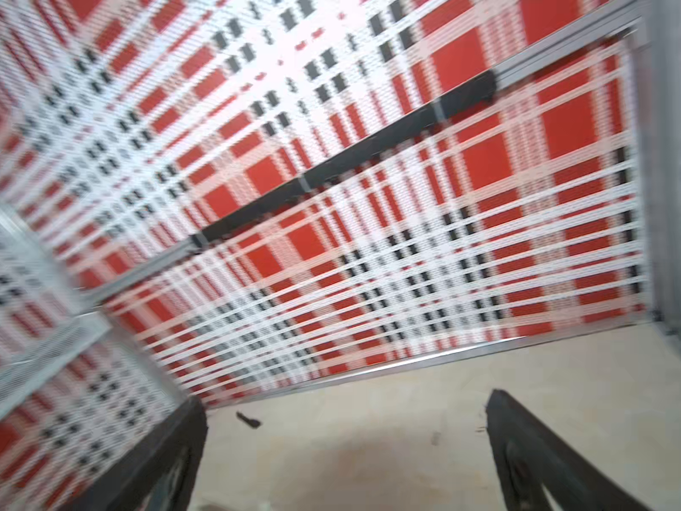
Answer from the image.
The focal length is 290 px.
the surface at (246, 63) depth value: 46.4 cm
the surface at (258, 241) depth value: 62.7 cm
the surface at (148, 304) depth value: 77.6 cm
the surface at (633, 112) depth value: 40.1 cm
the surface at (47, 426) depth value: 64.5 cm
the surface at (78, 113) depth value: 55.4 cm
